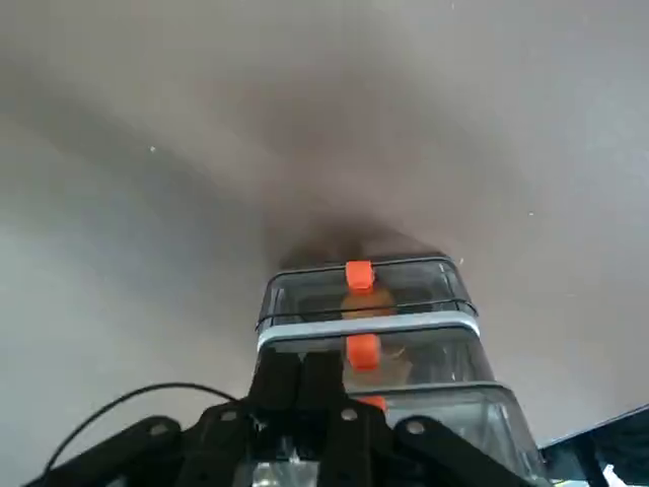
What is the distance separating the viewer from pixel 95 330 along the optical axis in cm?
31.5

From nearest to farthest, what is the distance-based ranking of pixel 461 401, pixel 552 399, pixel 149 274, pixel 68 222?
pixel 461 401 → pixel 68 222 → pixel 149 274 → pixel 552 399

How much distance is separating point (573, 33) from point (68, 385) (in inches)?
18.09

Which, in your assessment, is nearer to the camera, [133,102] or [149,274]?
[133,102]

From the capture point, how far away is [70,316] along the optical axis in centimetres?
30.6

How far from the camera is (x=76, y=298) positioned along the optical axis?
0.295m

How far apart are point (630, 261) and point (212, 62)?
28.5cm

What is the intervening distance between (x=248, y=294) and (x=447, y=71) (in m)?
0.193

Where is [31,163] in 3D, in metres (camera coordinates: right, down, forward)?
(-0.174, -0.049, 0.229)

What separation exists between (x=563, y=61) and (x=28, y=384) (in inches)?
18.96

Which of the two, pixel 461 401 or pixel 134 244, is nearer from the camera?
pixel 461 401

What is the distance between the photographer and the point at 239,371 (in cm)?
34.3

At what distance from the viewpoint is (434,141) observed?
0.701 feet

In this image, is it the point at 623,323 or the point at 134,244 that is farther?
the point at 623,323

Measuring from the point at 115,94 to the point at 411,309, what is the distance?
0.199 metres

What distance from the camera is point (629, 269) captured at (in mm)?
263

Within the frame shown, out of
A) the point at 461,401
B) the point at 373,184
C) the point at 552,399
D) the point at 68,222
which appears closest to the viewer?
the point at 461,401

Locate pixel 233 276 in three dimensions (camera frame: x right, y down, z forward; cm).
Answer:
(-6.6, 2.0, 27.7)

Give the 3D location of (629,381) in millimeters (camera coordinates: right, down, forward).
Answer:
(262, 116, 337)

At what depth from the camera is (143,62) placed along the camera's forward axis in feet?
0.635

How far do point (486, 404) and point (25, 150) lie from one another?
0.280m

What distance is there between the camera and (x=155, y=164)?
227 millimetres

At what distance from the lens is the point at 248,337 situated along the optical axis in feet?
1.036
